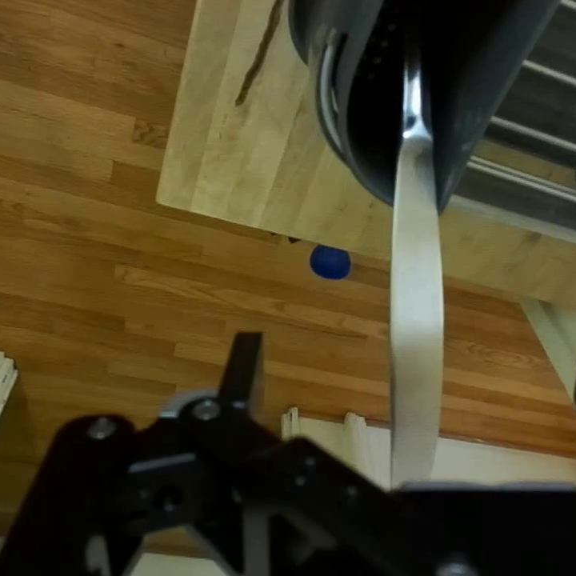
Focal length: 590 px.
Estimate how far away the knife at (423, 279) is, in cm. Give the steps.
Actual size ~ 1.9 cm
Endpoints: (390, 279), (442, 279)
Size in pixels = 442 - 390 = 52 px
Distance from the camera = focal length * actual size / size in pixels = 590 * 1.9 / 52 = 21.6 cm
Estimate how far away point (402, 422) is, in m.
0.20
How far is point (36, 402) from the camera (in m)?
1.83
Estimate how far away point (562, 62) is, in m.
0.29
